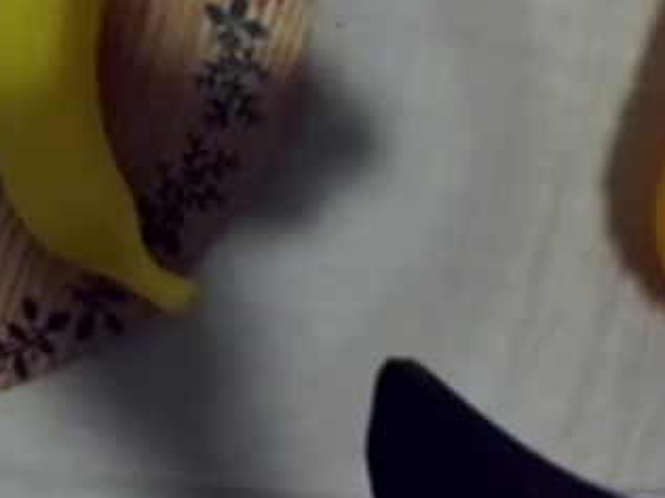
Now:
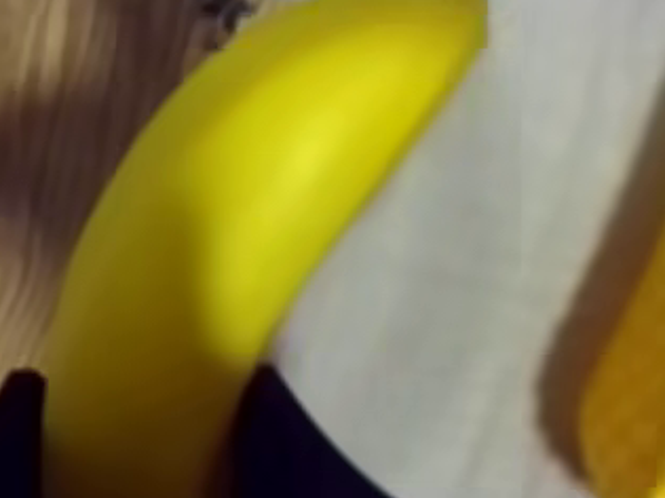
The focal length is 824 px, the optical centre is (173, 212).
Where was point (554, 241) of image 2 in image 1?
[606, 4]
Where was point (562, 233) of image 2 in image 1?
out of view
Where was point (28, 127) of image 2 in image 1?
out of view
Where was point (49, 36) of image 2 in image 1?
out of view
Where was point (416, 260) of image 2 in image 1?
[448, 26]
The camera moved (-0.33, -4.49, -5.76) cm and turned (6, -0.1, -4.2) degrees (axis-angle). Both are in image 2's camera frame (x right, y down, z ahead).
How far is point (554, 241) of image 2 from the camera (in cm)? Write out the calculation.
In image 1: (606, 4)
Lens distortion: too large to triangulate
Depth by eye: about 30.3 cm
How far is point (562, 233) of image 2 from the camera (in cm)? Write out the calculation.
In image 1: out of view, so can't triangulate
Depth by eye: about 30.2 cm
